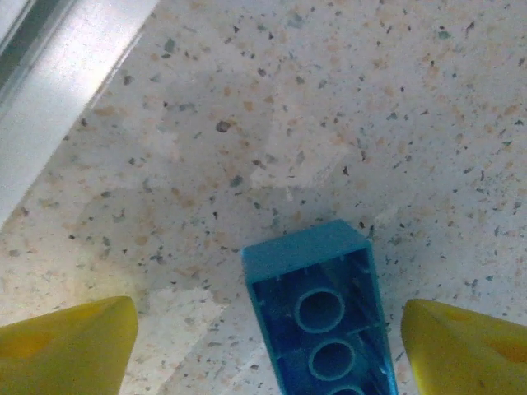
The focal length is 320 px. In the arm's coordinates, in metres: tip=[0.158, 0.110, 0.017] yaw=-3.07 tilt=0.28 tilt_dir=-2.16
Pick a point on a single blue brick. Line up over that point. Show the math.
Single blue brick: pixel (317, 313)
Going straight down, the gripper lands at: (267, 314)
Gap right in the image ≈ 0.011 m
Gap up in the image ≈ 0.006 m
Image right, in the arm's axes = (cos(yaw), sin(yaw)) = (cos(-3.07), sin(-3.07)) = (-0.997, -0.072)
Image up, in the arm's axes = (-sin(yaw), cos(yaw)) = (0.072, -0.997)
Move = gap right × image right + gap up × image up = 0.011 × (-0.997, -0.072) + 0.006 × (0.072, -0.997) = (-0.011, -0.007) m
Target = tip + move = (0.158, 0.110) + (-0.011, -0.007) = (0.147, 0.103) m
Length of the move = √((-0.011)² + (-0.007)²) = 0.013 m
Already lined up (within 0.02 m)? 0.013 < 0.02, so yes
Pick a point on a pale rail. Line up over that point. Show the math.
Pale rail: pixel (58, 74)
Going straight down, the gripper lands at: (267, 314)
Gap right in the image ≈ -0.051 m
Gap up in the image ≈ 0.067 m
Image right, in the arm's axes = (cos(yaw), sin(yaw)) = (cos(-3.07), sin(-3.07)) = (-0.997, -0.072)
Image up, in the arm's axes = (-sin(yaw), cos(yaw)) = (0.072, -0.997)
Move = gap right × image right + gap up × image up = -0.051 × (-0.997, -0.072) + 0.067 × (0.072, -0.997) = (0.056, -0.063) m
Target = tip + move = (0.158, 0.110) + (0.056, -0.063) = (0.214, 0.047) m
Length of the move = √(0.056² + (-0.063)²) = 0.084 m
Already lined up (within 0.02 m)? 0.084 ≥ 0.02, so no
